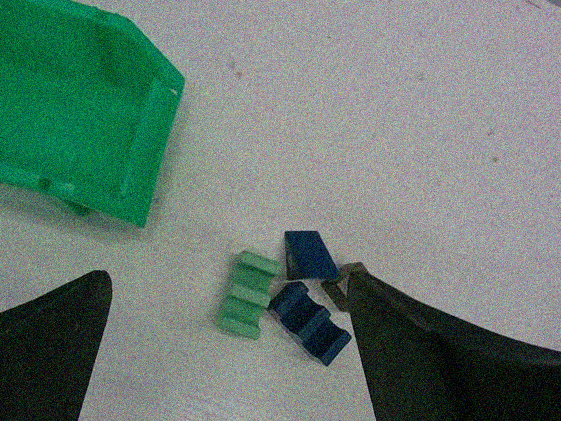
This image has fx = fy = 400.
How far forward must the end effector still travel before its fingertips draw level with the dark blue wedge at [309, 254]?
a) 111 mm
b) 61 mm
a) 111 mm
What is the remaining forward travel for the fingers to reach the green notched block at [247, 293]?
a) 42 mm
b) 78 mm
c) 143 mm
b) 78 mm
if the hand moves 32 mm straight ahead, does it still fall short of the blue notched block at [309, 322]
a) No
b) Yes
b) Yes
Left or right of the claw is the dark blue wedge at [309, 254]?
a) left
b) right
b) right
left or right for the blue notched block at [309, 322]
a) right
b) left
a) right
